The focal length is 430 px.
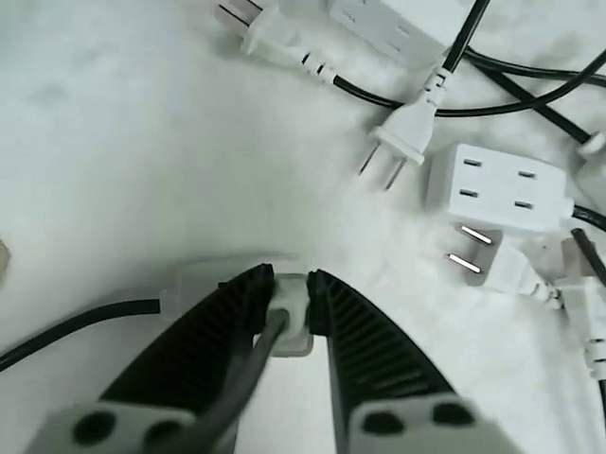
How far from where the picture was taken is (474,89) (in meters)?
0.187

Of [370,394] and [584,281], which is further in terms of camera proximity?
[584,281]

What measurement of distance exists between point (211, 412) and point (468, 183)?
12.4cm

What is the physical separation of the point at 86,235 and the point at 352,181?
4.18 inches

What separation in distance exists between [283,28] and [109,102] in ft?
0.248

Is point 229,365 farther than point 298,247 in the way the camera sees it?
No

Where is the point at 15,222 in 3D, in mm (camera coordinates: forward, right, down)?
(164, -107, 0)

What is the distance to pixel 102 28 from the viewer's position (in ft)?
0.581

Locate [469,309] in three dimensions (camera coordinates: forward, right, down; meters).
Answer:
(0.172, 0.068, 0.035)

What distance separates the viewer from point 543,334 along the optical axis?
173mm

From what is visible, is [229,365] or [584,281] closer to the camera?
[229,365]

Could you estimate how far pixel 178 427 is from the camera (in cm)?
7.3

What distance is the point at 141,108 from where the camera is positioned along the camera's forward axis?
0.174 metres

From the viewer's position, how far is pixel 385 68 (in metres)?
0.184

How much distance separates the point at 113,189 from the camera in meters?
0.168

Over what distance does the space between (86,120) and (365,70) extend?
11.6 centimetres

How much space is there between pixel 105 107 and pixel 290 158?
3.01 inches

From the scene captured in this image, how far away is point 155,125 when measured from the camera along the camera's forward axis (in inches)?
6.81

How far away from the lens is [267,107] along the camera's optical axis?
0.582ft

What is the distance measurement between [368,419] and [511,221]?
0.113m

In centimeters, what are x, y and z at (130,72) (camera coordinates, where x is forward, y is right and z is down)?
(17.5, -6.8, -6.1)
